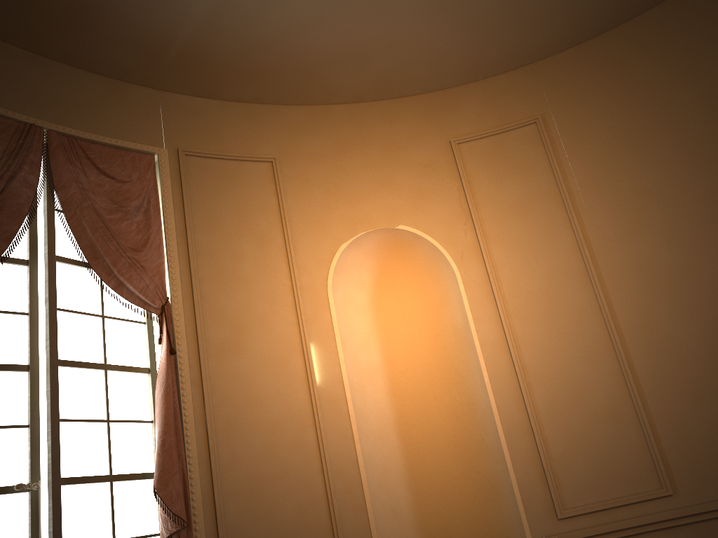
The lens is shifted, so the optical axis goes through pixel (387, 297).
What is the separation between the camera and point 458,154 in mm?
4737

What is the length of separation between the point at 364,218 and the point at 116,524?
98.5 inches

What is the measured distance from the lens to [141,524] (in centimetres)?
337

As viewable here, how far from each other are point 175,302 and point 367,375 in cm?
144

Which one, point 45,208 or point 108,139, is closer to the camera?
point 45,208

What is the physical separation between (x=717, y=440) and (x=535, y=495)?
3.77 feet

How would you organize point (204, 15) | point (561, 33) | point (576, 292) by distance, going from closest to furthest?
point (204, 15) < point (576, 292) < point (561, 33)

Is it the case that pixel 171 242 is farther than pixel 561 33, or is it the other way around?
pixel 561 33

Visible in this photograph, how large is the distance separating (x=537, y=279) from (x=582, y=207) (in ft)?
2.06

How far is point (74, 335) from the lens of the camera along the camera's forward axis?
3.45m

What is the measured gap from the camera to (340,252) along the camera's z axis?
4374mm

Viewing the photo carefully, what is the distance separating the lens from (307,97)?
472cm

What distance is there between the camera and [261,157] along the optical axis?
14.7 feet

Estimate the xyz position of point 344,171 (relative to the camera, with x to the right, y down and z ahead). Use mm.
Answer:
(-322, -939, 4641)

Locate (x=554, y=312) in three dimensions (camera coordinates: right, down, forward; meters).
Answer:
(1.15, 0.10, 4.27)

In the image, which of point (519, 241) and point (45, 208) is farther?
point (519, 241)

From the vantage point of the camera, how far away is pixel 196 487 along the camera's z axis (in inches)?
134

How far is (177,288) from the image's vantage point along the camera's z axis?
381 centimetres

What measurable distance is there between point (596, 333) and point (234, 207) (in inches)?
102

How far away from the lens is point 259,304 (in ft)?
13.2

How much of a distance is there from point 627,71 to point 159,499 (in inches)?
167

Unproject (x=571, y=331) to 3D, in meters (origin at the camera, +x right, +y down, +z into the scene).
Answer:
(1.24, 0.23, 4.21)

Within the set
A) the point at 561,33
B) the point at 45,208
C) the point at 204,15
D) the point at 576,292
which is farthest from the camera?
the point at 561,33
